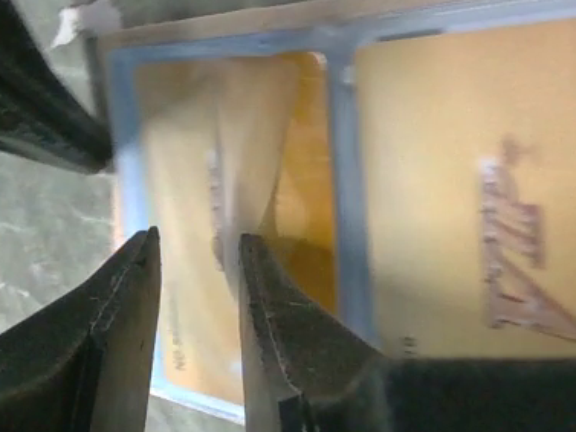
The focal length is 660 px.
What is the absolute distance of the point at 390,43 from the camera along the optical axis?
5.12 inches

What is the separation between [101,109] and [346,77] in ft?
0.270

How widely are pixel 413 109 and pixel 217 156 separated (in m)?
0.052

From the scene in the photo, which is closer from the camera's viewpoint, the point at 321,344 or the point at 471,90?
the point at 321,344

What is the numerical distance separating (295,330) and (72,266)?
14.2 centimetres

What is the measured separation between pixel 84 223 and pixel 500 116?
5.23 inches

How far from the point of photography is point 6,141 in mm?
157

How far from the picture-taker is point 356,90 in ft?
0.447

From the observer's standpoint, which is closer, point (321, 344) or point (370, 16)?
point (321, 344)

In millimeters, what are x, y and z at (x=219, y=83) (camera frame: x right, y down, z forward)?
(-17, -32, 158)

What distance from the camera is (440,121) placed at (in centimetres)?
12.7

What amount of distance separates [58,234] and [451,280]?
135mm

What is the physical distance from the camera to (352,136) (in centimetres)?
13.9

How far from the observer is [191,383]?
0.183 m

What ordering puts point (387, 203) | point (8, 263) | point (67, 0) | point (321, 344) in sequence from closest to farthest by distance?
point (321, 344)
point (387, 203)
point (67, 0)
point (8, 263)

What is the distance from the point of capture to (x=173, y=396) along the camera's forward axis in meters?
0.189

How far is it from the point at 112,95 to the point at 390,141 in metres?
0.086

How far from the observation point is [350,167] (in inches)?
5.51

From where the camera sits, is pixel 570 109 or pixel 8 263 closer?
pixel 570 109

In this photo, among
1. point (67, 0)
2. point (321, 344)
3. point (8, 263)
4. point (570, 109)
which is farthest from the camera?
point (8, 263)

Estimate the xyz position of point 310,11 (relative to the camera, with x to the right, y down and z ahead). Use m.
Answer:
(0.005, -0.044, 0.140)

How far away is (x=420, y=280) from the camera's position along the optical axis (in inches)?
5.36

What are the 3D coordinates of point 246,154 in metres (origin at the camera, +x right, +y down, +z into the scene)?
(-0.010, -0.015, 0.156)
